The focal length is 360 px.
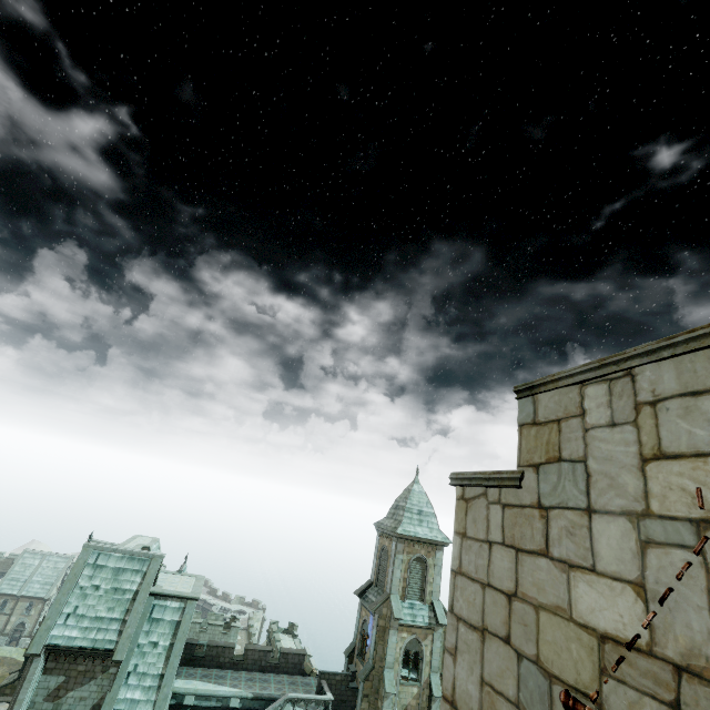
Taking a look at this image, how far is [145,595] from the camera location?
25.4 m

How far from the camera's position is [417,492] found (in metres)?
36.0

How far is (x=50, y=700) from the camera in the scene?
21859mm

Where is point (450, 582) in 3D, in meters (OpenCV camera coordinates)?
(1.00, 2.38, 3.70)

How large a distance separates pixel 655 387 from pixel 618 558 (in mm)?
1125

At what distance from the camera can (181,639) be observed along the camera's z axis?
25562 mm

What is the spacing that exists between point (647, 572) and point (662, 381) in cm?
117

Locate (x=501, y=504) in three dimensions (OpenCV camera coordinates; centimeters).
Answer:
(138, 140, 333)

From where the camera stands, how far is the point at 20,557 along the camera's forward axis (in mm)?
67438

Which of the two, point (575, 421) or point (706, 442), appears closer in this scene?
point (706, 442)

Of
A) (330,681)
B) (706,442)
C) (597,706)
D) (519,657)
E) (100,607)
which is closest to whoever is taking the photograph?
(706,442)

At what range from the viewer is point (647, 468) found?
2.25 meters

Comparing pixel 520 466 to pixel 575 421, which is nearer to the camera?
pixel 575 421

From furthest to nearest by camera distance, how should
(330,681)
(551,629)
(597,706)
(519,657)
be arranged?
(330,681)
(519,657)
(551,629)
(597,706)

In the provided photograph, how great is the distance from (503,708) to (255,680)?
3736cm

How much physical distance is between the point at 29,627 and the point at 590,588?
316 ft

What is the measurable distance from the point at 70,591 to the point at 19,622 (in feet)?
208

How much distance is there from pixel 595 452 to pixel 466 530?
1.68 metres

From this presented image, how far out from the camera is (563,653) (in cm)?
242

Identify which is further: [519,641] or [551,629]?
[519,641]

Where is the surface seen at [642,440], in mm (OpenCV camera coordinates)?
(1885, 563, 2324)

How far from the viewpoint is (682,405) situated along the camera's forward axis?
217 cm

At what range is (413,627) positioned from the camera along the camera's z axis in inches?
1173
